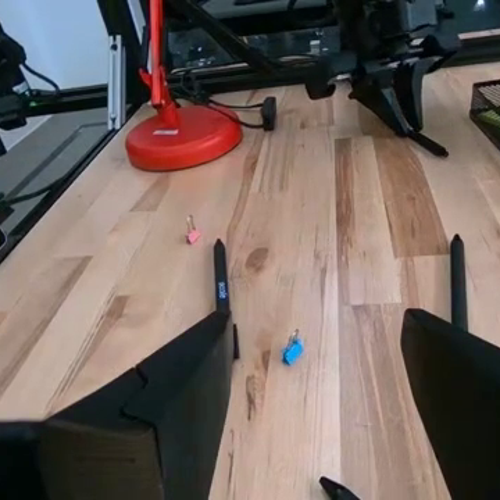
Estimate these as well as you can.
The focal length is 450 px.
Splitting the photo into two halves along a vertical line through the gripper, is the pink clip at pixel (192, 228) found in the right or left part? Answer: left
Suppose a depth sensor read the pink clip at pixel (192, 228) as exactly as far away as the blue clip at pixel (293, 349), and the reading for the blue clip at pixel (293, 349) was accurate. Was the reading for the pink clip at pixel (192, 228) too high or too low? Answer: too low
If someone pokes the right side of the blue clip at pixel (293, 349) from the camera's perspective, does it slide farther or closer with respect to the pink clip at pixel (192, 228)? Answer: closer
